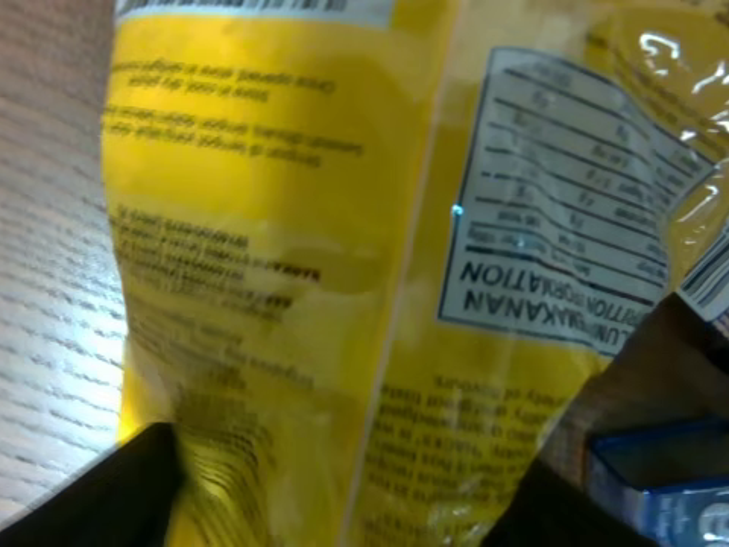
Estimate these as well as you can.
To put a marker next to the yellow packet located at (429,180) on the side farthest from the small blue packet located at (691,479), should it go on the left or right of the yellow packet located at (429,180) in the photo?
left
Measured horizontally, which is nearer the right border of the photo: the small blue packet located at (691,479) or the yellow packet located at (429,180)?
the small blue packet
